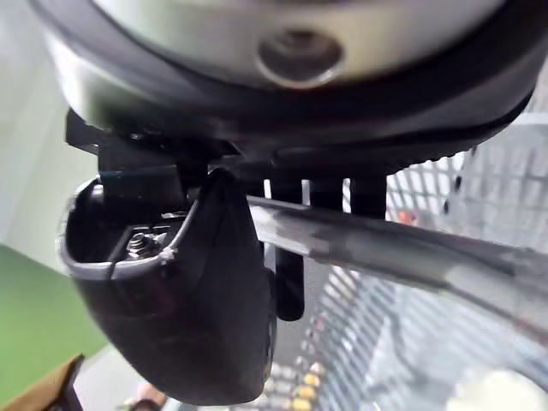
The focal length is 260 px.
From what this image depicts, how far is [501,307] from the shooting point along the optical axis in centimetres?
7.2

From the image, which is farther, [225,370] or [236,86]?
[225,370]

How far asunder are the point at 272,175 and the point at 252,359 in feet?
0.184

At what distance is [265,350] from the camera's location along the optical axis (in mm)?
89

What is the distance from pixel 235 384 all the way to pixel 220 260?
41 mm

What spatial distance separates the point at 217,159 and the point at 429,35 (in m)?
0.051

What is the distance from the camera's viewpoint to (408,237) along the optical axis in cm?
8.1

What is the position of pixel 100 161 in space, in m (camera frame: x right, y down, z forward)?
(-0.042, -0.011, 0.060)

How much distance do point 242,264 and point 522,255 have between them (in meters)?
0.082

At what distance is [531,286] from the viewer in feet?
0.232

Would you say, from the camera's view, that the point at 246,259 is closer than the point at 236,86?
No

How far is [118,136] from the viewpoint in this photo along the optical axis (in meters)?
0.060

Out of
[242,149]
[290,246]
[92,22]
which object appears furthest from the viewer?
[290,246]

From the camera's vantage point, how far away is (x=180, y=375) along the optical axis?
0.067 metres

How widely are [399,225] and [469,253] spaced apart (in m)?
0.020

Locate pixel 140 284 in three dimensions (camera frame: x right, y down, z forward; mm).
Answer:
(-26, 14, 49)

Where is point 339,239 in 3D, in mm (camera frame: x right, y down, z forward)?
(20, 10, 85)

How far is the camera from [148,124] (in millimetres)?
55

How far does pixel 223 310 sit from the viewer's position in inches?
2.49

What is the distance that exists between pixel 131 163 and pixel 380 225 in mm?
73

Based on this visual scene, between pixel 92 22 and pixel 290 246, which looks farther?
pixel 290 246

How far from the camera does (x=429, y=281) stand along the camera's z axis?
0.259ft

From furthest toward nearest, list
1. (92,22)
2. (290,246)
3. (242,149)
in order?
(290,246)
(242,149)
(92,22)
